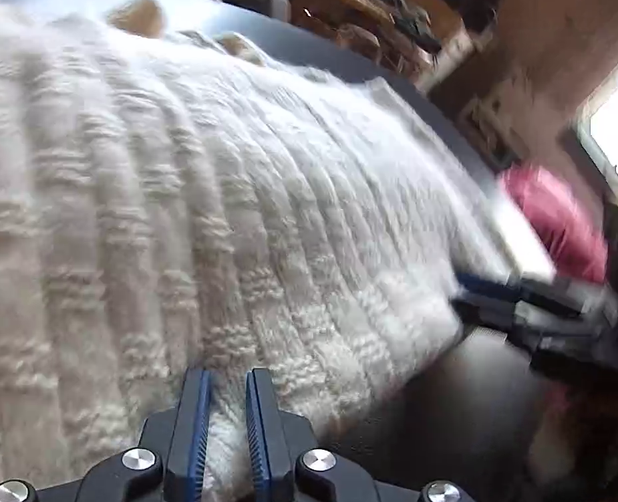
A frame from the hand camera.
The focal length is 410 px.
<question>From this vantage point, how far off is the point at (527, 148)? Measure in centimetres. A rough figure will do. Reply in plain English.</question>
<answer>The range from the camera to the point at (527, 148) is 251 cm.</answer>
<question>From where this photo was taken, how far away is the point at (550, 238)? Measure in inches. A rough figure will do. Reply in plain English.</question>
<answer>From the lens, the point at (550, 238) is about 37 in away.</answer>
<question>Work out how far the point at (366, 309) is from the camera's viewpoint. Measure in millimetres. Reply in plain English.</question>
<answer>The range from the camera to the point at (366, 309) is 168 mm.</answer>
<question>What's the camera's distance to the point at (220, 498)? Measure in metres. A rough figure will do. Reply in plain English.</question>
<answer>Along the camera's viewing axis, the point at (220, 498) is 0.09 m out.</answer>
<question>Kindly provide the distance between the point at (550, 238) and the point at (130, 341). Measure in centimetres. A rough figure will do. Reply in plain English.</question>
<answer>Measured point to point, the point at (550, 238) and the point at (130, 341) are 108 cm apart.</answer>
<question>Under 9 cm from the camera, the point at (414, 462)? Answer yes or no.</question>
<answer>No</answer>
